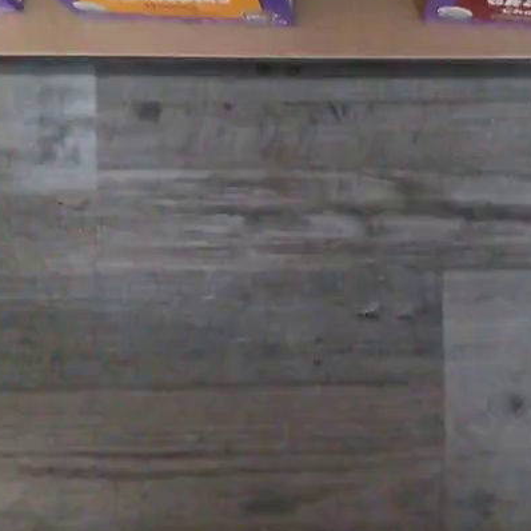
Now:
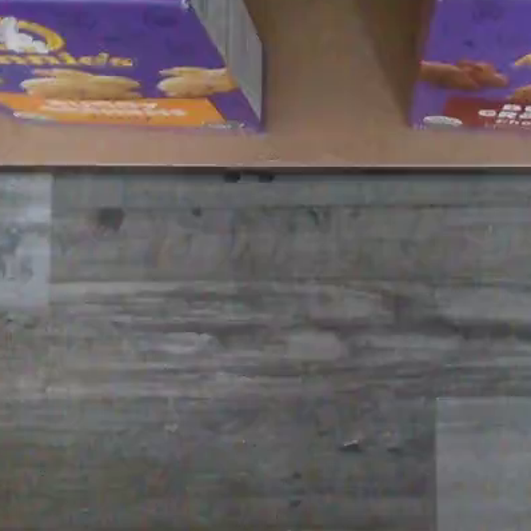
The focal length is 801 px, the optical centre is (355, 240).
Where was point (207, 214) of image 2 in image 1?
[238, 108]
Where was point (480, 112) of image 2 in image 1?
[490, 1]
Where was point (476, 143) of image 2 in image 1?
[483, 36]
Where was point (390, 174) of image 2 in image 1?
[402, 72]
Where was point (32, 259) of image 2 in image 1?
[80, 148]
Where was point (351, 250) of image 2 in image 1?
[367, 141]
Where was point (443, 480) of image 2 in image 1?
[449, 343]
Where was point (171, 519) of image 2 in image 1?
[210, 377]
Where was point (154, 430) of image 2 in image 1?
[193, 300]
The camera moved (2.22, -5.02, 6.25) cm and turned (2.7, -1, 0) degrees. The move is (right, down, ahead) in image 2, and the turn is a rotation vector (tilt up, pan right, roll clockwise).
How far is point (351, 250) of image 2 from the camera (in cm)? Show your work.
Match in image 1: (367, 141)
Lens distortion: small
With the camera's turn undone = (367, 141) rotated by (-2.7, 1, 0) degrees = (381, 179)
Shift in y = 179 - 250 = -71 px
Pixels from centre = 179 - 240 = -61 px
Depth = (focal length * move down - pixels from centre * move ahead) / shift = (801 * (-5.02) - (-61) * 6.25) / (-71) = (-4021.02 - (-381.25)) / (-71) = -3639.77 / (-71) = 51.3 cm
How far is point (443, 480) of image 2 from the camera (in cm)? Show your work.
Match in image 1: (449, 343)
Lens distortion: small
With the camera's turn undone = (449, 343) rotated by (-2.7, 1, 0) degrees = (464, 382)
Shift in y = 382 - 480 = -98 px
Pixels from centre = 382 - 240 = 142 px
Depth = (focal length * move down - pixels from centre * move ahead) / shift = (801 * (-5.02) - 142 * 6.25) / (-98) = (-4021.02 - 887.5) / (-98) = -4908.52 / (-98) = 50.1 cm
